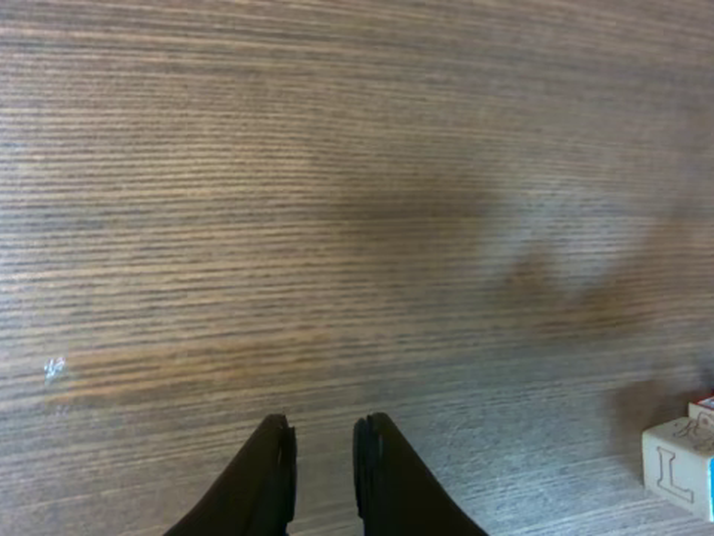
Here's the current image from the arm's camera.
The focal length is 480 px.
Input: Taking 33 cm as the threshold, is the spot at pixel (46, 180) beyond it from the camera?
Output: No
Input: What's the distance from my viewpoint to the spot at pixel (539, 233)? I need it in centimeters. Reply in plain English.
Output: In camera coordinates, the spot at pixel (539, 233) has a depth of 20.7 cm.
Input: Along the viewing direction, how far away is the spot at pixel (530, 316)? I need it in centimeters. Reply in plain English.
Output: The camera depth at the spot at pixel (530, 316) is 20.7 cm.
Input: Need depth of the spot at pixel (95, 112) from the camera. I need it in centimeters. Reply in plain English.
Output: The depth of the spot at pixel (95, 112) is 14.3 cm.
